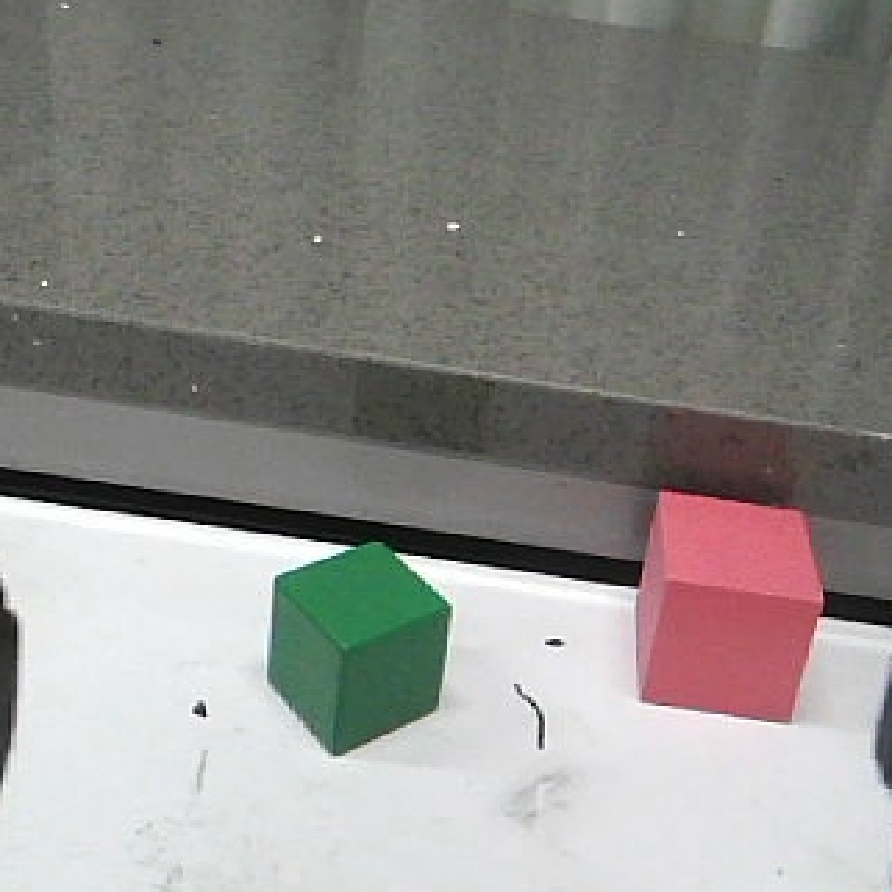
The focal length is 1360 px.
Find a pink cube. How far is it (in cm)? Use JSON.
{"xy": [729, 593], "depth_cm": 50.8}
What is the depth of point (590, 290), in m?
0.65
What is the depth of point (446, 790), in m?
0.48
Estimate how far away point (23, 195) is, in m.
0.66
